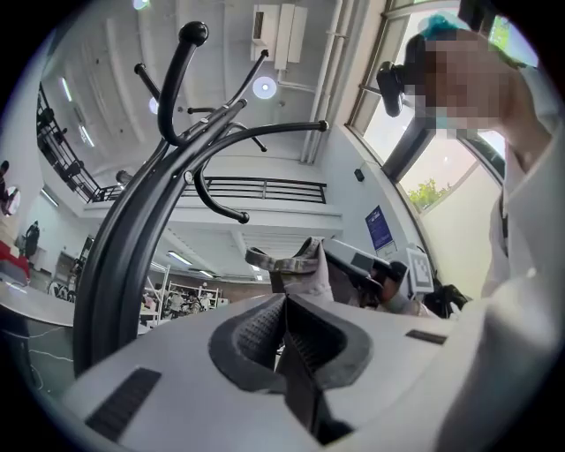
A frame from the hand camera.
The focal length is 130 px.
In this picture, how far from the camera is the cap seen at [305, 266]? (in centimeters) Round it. Around 15cm.
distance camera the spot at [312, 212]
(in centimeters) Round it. 234cm from the camera.
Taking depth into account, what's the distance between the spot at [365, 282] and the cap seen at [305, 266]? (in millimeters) Just about 86mm.
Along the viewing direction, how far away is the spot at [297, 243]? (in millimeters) Close to 3462mm.
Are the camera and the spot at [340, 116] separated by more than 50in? Yes
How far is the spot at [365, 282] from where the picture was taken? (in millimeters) About 152mm from the camera.
